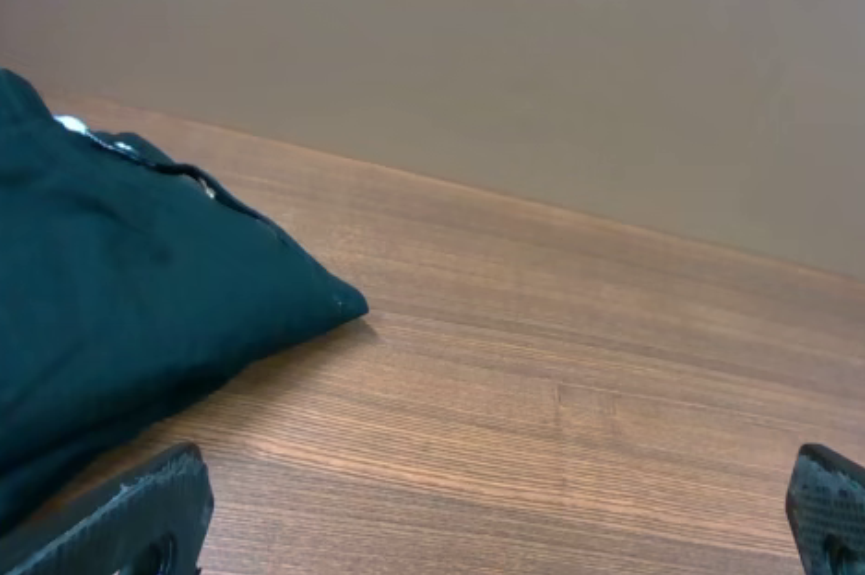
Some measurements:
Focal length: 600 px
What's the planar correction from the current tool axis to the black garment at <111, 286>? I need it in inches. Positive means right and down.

-7.0, 2.2

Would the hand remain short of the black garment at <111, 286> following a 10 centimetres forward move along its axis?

Yes.

